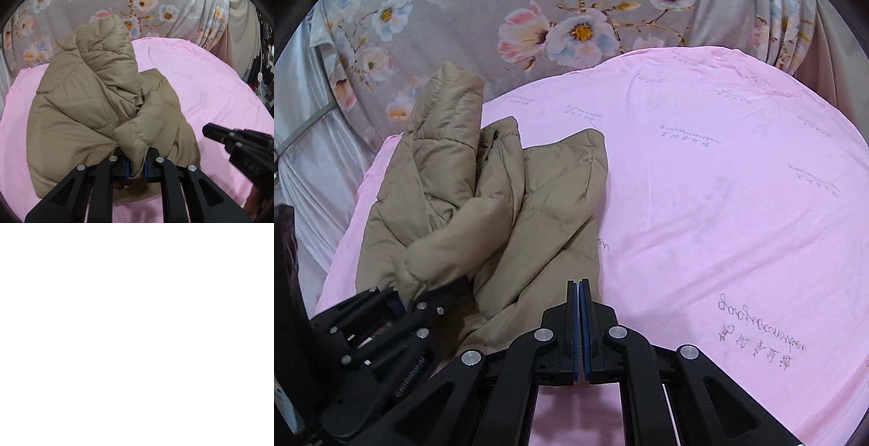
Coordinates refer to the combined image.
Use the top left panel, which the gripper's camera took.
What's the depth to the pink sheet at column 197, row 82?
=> The depth of the pink sheet at column 197, row 82 is 0.329 m.
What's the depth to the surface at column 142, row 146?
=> The depth of the surface at column 142, row 146 is 0.085 m.
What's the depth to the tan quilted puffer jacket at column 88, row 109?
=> The depth of the tan quilted puffer jacket at column 88, row 109 is 0.115 m.
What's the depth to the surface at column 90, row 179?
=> The depth of the surface at column 90, row 179 is 0.060 m.
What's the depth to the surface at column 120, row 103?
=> The depth of the surface at column 120, row 103 is 0.120 m.
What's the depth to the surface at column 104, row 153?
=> The depth of the surface at column 104, row 153 is 0.107 m.
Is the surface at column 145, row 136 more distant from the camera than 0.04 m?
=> Yes
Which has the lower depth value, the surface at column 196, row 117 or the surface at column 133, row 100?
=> Between the surface at column 196, row 117 and the surface at column 133, row 100, the one that comes first in depth is the surface at column 133, row 100.
